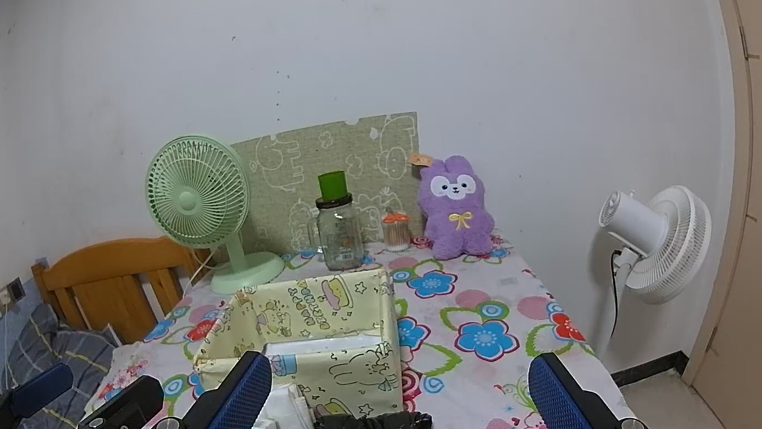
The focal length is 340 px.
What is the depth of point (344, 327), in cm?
42.3
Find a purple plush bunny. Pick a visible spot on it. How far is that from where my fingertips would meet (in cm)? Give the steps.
Where the fingertips would meet: pixel (401, 355), depth ≈ 12.9 cm
Purple plush bunny: pixel (451, 191), depth ≈ 64.3 cm
Forward = object depth - fingertip depth = 64.3 - 12.9 = 51.4 cm
Right of the fingertips ≈ 10.2 cm
Down from the fingertips ≈ -17.3 cm
Distance = √(forward² + right² + down²) = √(51.4² + 10.2² + (-17.3)²) = 55.2 cm
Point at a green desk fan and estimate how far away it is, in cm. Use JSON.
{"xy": [195, 181], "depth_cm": 48.8}
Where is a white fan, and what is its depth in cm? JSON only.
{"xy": [665, 236], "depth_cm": 56.9}
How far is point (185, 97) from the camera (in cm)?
62.3
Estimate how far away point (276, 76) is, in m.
0.628
